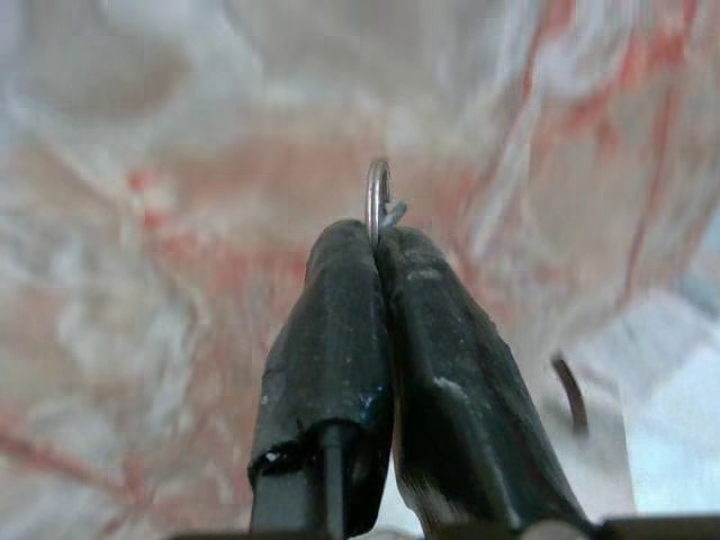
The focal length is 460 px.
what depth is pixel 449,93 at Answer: 26.6 cm
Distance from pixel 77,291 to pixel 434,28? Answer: 23.2 cm
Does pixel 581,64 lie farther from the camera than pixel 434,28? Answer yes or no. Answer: Yes
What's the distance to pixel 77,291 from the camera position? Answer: 23.4 cm
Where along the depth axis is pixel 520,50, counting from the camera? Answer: 26.9 cm
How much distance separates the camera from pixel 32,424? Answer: 26.7 cm
